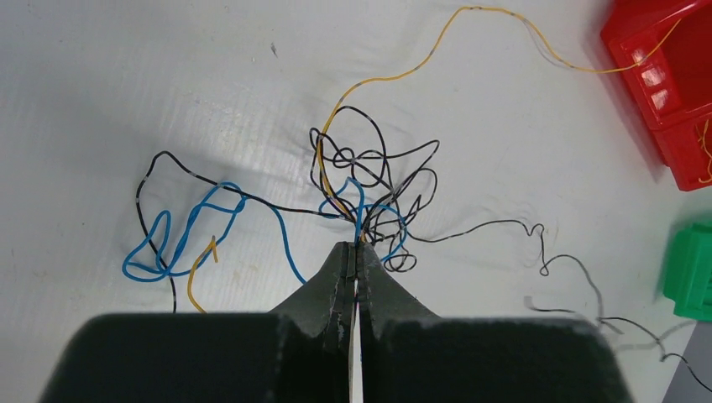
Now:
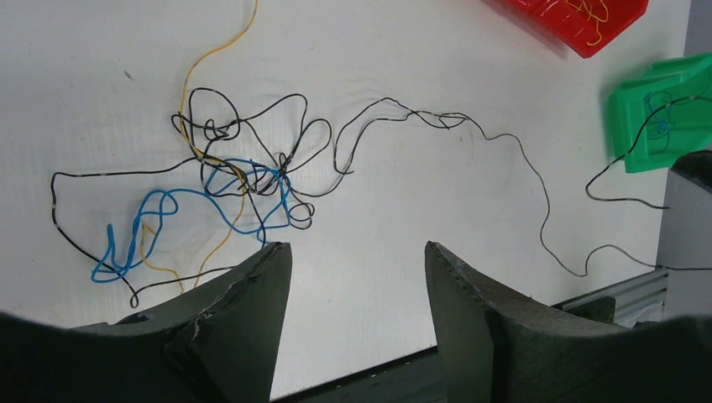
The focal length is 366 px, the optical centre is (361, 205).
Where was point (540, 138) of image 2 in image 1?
[611, 254]
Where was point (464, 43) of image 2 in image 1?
[585, 137]
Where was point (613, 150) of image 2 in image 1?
[663, 286]
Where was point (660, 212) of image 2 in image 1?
[679, 359]
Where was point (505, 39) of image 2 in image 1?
[618, 146]
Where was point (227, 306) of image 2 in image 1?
on the gripper
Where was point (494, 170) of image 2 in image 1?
[564, 273]
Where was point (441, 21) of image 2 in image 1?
[575, 108]
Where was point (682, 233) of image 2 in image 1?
[694, 388]
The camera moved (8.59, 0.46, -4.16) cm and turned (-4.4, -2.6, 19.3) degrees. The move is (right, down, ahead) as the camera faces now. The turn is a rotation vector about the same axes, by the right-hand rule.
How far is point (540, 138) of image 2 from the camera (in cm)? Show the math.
In image 1: (611, 254)
Lens distortion: small
Corrected for the turn = (611, 254) rotated by (4.4, 2.6, -19.3) degrees = (634, 136)
Shift in x = 634 − 540 = 94 px
Pixels from centre = 634 − 361 = 273 px
Depth = (focal length × move right − pixels from centre × move ahead) ÷ shift = (366 × 8.59 − 273 × (-4.16)) ÷ 94 = (3143.94 − (-1135.68)) ÷ 94 = 4279.62 ÷ 94 = 45.5 cm
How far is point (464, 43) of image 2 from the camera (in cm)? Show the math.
In image 1: (585, 137)
Lens distortion: small
Corrected for the turn = (585, 137) rotated by (4.4, 2.6, -19.3) degrees = (572, 28)
Shift in x = 572 − 464 = 108 px
Pixels from centre = 572 − 361 = 211 px
Depth = (focal length × move right − pixels from centre × move ahead) ÷ shift = (366 × 8.59 − 211 × (-4.16)) ÷ 108 = (3143.94 − (-877.76)) ÷ 108 = 4021.7 ÷ 108 = 37.2 cm
